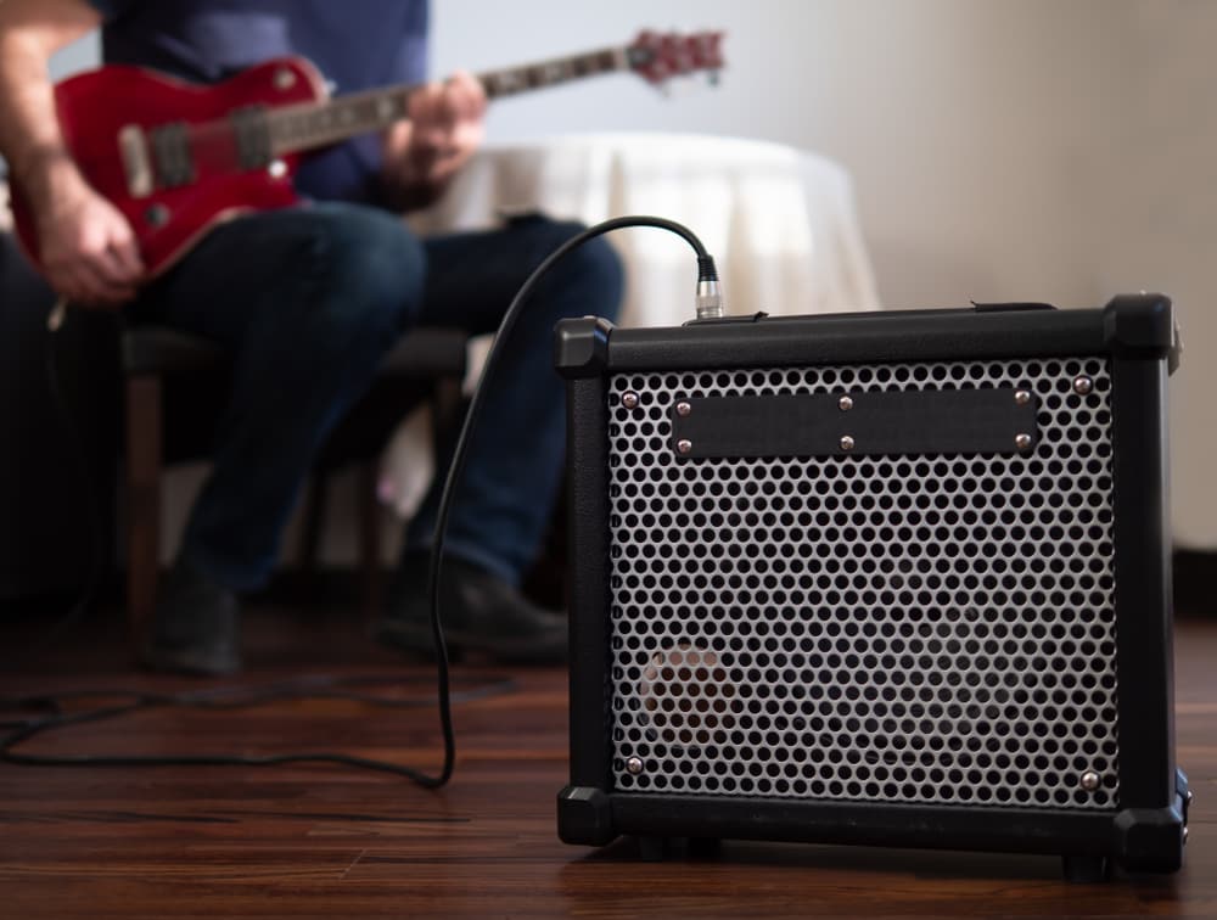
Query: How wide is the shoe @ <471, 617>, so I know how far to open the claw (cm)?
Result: 11.1 cm.
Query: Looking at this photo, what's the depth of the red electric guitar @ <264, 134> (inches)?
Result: 106.5 in.
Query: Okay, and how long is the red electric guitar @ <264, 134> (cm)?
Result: 92.9 cm.
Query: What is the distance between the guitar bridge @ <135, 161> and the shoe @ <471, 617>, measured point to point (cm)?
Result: 73.4 cm.
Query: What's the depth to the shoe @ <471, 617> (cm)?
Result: 248.9 cm.
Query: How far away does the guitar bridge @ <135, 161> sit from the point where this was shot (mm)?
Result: 2637 mm.
